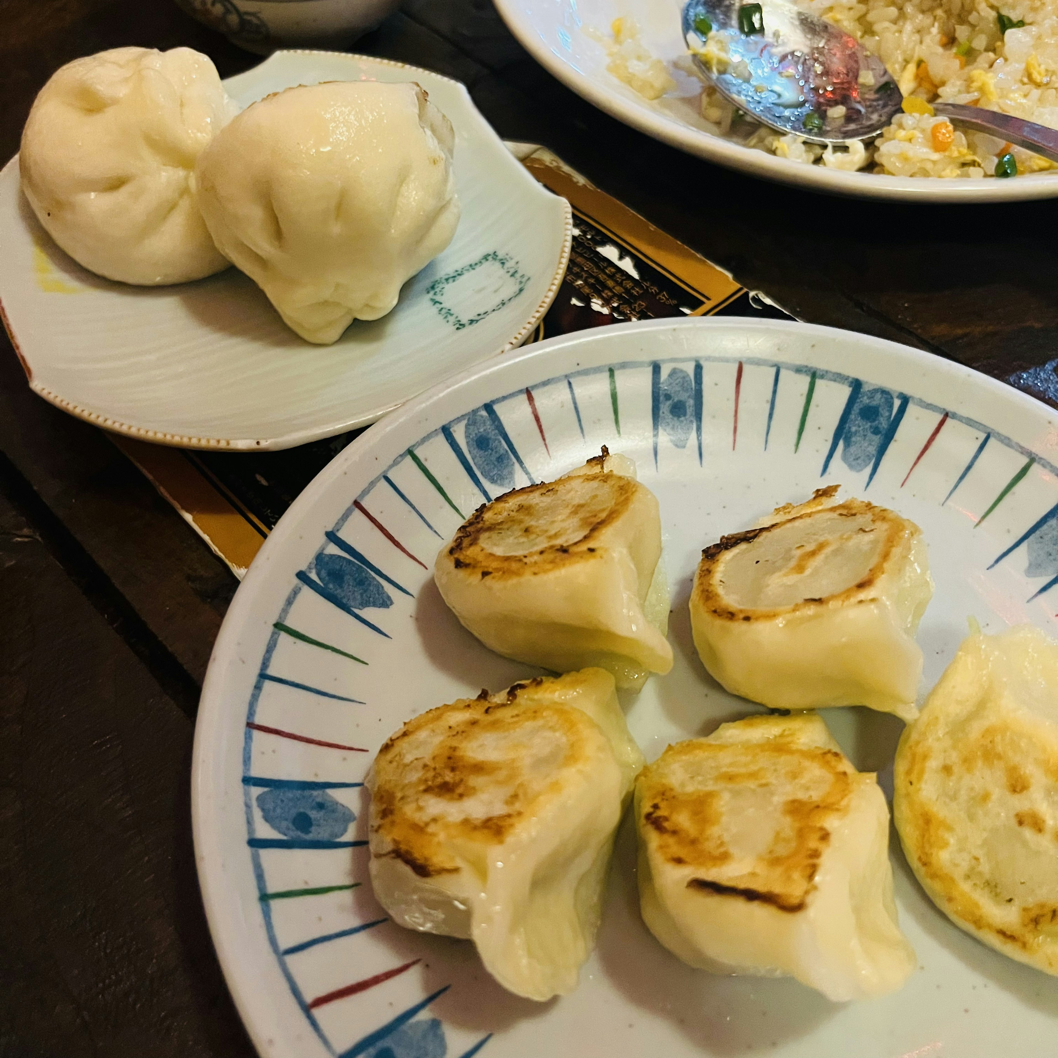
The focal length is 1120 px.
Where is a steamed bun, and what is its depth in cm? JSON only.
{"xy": [331, 198], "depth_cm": 32.4}
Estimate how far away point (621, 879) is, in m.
0.24
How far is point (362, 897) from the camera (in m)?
0.24
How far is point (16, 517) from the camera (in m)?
0.33
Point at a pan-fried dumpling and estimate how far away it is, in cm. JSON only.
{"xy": [507, 824], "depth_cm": 21.9}
